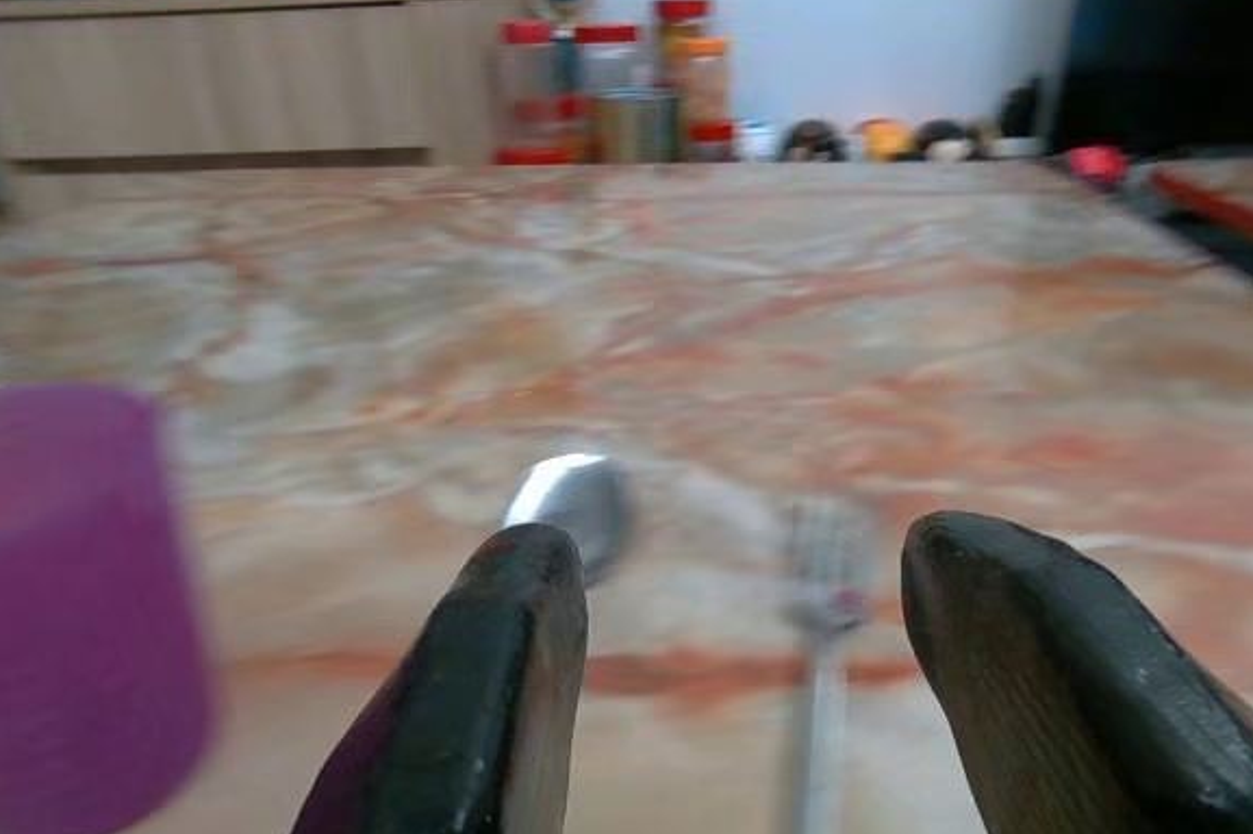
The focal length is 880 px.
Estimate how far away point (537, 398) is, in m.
0.395
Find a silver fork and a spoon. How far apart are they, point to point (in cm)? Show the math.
Silver fork: at (830, 537), depth ≈ 29.0 cm
Spoon: at (574, 494), depth ≈ 28.6 cm
Gap across the image ≈ 8.5 cm
Depth gap = 29.0 - 28.6 = 0.4 cm
Total distance = √(gap across the image² + depth gap²) = √(8.5² + 0.4²) = 8.5 cm
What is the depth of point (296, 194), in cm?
82.4
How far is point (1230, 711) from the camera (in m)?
0.061
